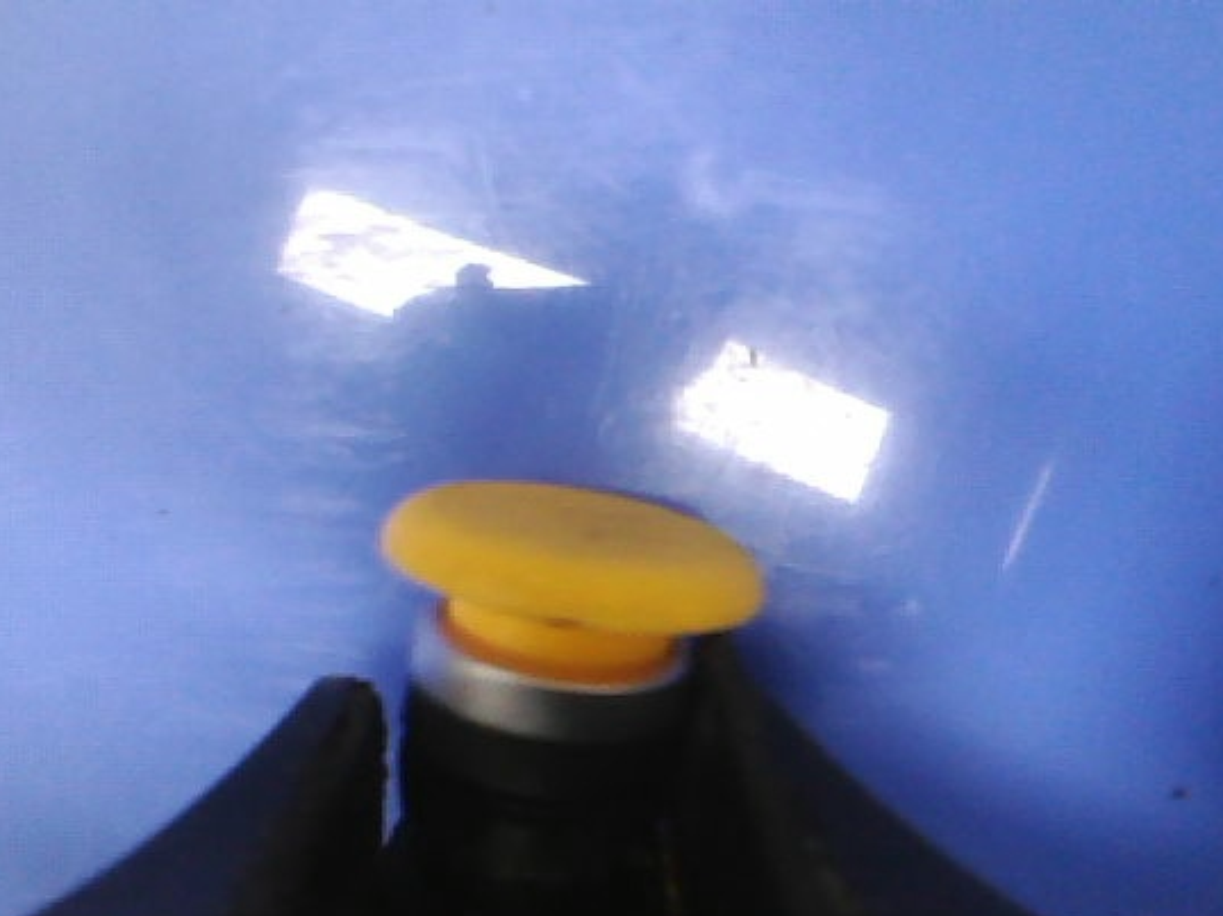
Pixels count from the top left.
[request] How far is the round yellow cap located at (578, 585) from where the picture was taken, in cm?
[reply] about 11.3 cm
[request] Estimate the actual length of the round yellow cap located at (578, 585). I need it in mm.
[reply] about 41 mm
